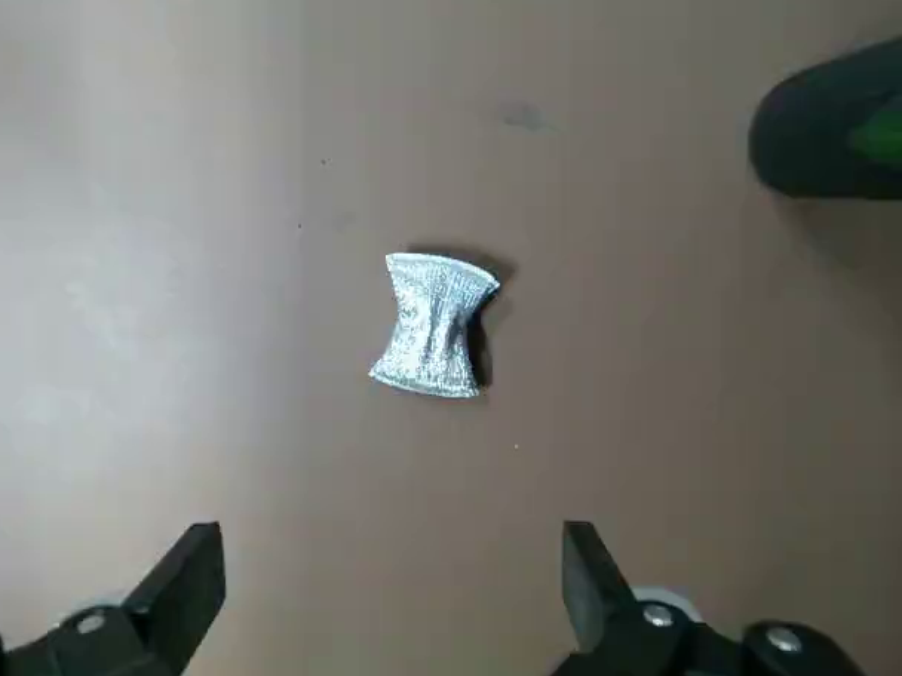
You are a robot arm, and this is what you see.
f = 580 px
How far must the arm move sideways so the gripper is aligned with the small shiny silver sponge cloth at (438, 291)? 15 millimetres to the right
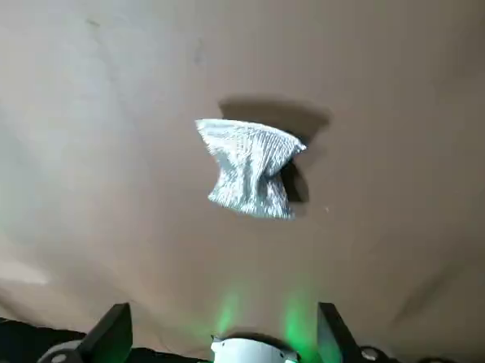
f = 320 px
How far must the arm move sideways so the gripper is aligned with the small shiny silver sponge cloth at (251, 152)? 15 millimetres to the right
